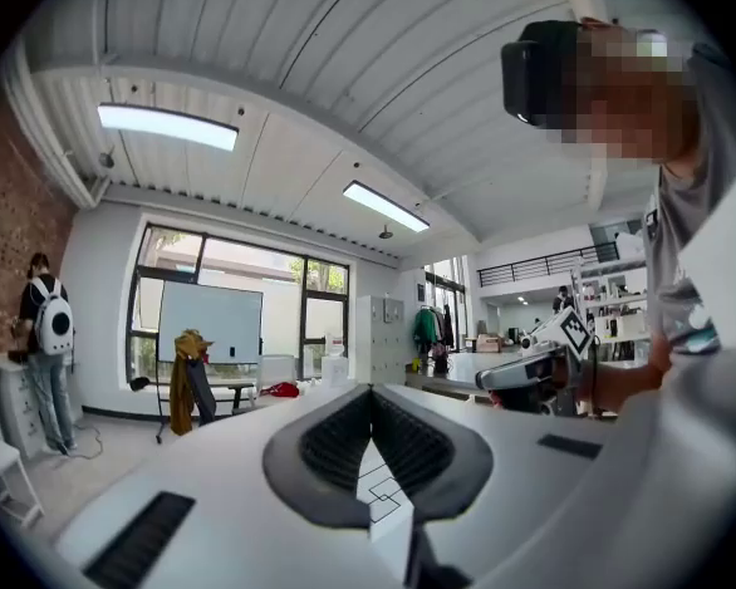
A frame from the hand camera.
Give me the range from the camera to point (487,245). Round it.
about 2.8 meters
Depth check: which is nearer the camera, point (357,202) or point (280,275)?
point (357,202)
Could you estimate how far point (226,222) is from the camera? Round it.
about 2.2 meters
